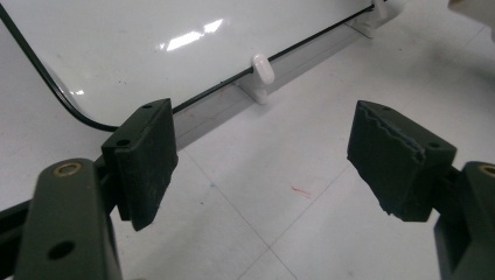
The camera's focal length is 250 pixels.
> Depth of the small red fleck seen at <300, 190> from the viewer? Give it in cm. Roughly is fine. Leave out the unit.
16
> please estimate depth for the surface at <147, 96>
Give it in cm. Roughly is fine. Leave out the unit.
14
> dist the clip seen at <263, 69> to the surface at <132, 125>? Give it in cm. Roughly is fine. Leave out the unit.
11
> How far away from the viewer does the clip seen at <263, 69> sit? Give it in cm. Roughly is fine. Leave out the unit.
18
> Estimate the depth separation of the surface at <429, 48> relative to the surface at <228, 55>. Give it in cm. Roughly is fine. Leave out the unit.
12
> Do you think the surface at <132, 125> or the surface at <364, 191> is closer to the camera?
surface at <132, 125>
